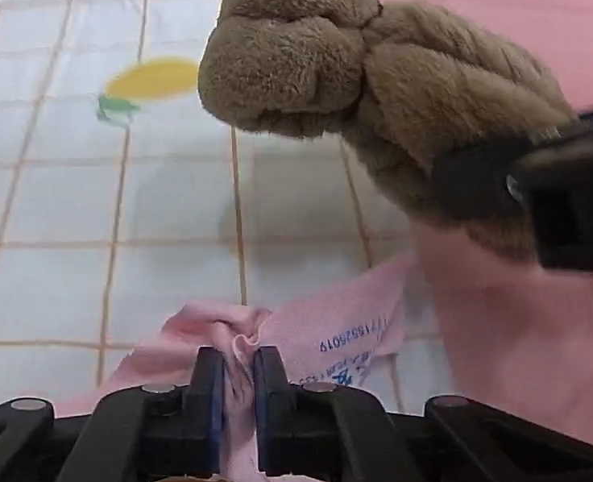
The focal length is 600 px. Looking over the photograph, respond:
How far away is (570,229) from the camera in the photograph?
8.4cm

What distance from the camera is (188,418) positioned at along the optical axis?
99mm

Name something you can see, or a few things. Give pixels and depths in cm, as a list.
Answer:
- pink cloth (563, 382): 20.6 cm

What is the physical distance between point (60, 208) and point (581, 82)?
311 mm

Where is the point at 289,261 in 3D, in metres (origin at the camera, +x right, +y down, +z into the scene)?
(-0.003, 0.008, 0.233)

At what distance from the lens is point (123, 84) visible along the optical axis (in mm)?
299

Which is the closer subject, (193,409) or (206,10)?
(193,409)

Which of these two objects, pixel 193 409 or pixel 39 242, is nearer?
pixel 193 409

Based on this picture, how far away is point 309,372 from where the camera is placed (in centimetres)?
18.4

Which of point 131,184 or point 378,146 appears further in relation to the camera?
point 131,184

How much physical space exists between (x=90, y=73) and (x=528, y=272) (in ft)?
0.795

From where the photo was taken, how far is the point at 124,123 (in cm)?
27.9

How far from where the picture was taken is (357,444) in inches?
3.33

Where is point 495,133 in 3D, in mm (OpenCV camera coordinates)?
(51, -27, 145)

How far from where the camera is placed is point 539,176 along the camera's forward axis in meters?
0.086

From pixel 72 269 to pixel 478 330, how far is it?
15.7cm

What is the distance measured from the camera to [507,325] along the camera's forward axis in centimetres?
22.1

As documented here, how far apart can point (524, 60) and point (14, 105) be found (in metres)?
0.249
